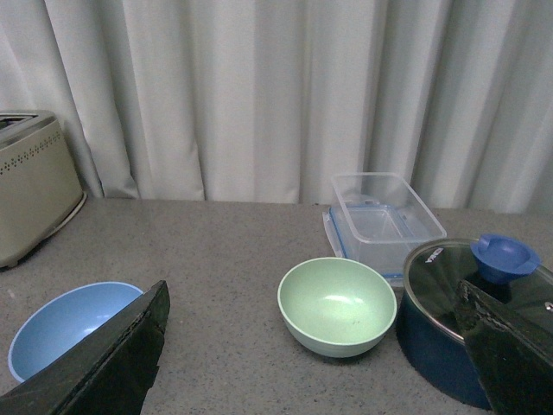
Question: Quick check: is the end effector to the left of the blue bowl at (73, 315)?
Answer: no

Question: quick one: does the blue bowl at (73, 315) move right or left to get to the green bowl at (337, 303)?
Answer: right

Question: Quick one: down or up in the image to get the gripper clear of the green bowl at (337, 303)?
Answer: up

